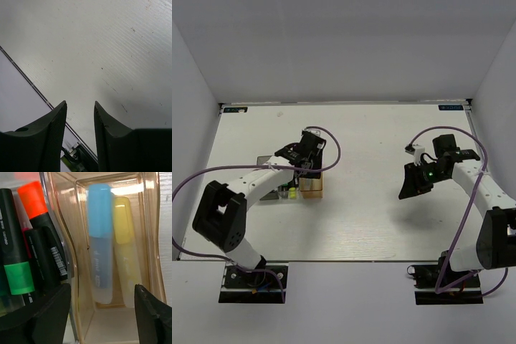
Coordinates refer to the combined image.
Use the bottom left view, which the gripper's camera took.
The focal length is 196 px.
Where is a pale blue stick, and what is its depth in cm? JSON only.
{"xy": [100, 245], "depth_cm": 19.6}
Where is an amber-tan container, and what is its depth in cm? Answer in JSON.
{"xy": [153, 245], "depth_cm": 17.5}
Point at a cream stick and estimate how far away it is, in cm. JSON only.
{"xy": [125, 251], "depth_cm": 21.6}
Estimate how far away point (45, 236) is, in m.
0.200
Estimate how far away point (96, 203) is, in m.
0.182
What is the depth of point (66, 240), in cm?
16.8
